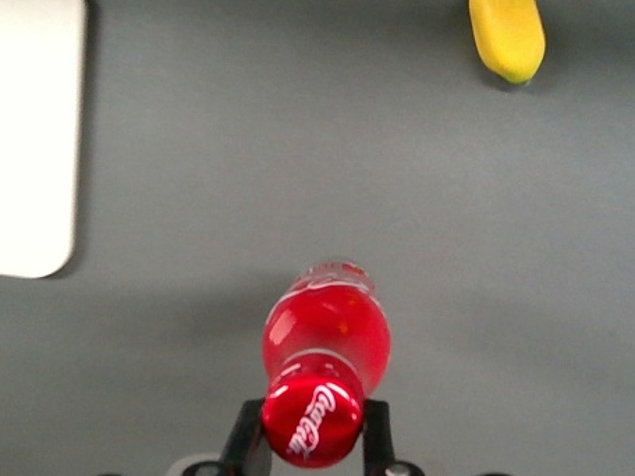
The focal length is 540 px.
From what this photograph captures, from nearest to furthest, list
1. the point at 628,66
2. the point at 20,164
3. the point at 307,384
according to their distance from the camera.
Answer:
the point at 307,384 < the point at 628,66 < the point at 20,164

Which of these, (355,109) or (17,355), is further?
(17,355)

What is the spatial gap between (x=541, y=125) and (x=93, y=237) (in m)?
0.403

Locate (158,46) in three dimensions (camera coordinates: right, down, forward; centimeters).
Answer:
(-13.6, -16.4, 46.7)

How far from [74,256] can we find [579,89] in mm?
464

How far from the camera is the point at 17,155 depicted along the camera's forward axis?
484 mm

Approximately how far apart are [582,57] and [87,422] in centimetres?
54.8

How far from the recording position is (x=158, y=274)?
0.485 metres

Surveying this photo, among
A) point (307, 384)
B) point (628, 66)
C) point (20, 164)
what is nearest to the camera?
point (307, 384)

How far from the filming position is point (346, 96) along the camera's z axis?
0.459 metres

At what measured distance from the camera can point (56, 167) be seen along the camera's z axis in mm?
482

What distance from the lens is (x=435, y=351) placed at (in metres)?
0.472

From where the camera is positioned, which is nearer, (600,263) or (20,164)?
(600,263)

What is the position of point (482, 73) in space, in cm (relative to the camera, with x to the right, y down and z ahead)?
(14.0, -14.0, 44.9)

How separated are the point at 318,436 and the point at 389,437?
2.1 cm

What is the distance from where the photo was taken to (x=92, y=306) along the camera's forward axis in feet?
1.617

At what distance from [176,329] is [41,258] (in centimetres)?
13.7

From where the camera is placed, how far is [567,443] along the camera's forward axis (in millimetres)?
471

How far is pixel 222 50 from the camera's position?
1.521 ft

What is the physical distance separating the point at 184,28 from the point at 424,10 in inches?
8.02

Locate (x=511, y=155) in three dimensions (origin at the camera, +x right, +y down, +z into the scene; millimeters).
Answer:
(166, -71, 453)

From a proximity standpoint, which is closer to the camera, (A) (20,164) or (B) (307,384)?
(B) (307,384)

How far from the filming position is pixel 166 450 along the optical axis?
50.0cm
